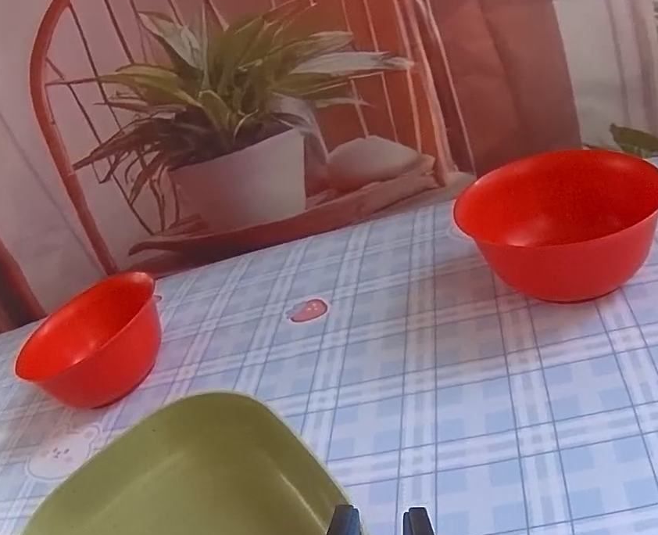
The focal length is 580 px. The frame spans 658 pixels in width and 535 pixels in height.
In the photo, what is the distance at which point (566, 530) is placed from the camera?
7.20 inches

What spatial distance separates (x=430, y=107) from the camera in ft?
1.78

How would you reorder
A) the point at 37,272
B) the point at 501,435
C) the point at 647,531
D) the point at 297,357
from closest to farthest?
the point at 647,531
the point at 501,435
the point at 297,357
the point at 37,272

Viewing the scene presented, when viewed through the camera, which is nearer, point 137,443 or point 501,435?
point 137,443

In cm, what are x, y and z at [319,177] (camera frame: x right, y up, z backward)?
(-1.1, 9.1, -58.3)

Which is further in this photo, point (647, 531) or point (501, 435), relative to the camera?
point (501, 435)

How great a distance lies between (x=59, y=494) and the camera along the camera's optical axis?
0.20m

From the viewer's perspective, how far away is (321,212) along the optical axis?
0.60 m

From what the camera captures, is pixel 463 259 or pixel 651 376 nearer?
pixel 651 376

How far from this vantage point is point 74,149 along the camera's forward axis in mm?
587

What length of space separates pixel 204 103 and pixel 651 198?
41.8 cm

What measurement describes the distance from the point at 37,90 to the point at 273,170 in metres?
0.28

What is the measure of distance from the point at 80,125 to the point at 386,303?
411 mm

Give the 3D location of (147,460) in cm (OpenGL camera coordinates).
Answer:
(-7.1, -7.1, -20.9)

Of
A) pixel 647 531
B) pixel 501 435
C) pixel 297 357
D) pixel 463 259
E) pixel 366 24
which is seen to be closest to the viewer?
pixel 647 531

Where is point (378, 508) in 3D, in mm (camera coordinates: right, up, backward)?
(20, -98, -224)

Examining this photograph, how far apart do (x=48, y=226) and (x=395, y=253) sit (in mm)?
450

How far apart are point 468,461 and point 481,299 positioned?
4.56 inches

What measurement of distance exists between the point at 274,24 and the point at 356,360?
34.3cm

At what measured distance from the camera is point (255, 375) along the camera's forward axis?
0.34 metres

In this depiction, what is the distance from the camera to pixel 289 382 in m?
0.32

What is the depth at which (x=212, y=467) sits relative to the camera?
204mm

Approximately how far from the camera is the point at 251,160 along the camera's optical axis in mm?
577
